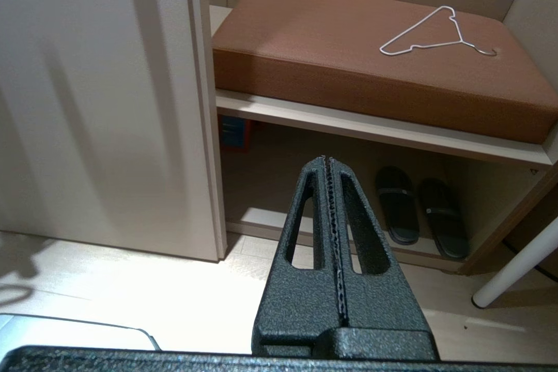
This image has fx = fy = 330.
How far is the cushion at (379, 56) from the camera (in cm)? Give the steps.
Real size ≈ 65.5 cm
Edge pixels: (219, 28), (551, 87)
Size in the image = √((551 − 219)² + (87 − 28)²) = 337 px
Depth = focal length × real size ÷ size in the image = 330 × 65.5 ÷ 337 = 64.1 cm
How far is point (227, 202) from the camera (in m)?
0.936
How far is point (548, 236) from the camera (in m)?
0.658
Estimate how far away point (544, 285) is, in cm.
92.9
